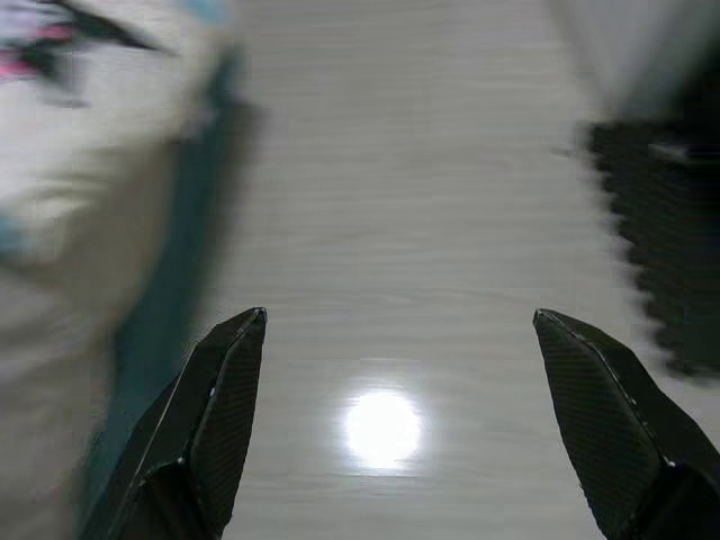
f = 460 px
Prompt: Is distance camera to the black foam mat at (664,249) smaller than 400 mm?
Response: No

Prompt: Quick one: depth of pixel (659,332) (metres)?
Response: 0.802 m

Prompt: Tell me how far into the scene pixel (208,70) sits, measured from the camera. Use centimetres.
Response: 81.6 cm

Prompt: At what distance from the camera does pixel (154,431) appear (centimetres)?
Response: 7.1 cm

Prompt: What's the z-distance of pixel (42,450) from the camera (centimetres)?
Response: 51.3 cm

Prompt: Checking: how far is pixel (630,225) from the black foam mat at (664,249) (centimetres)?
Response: 7.2 cm

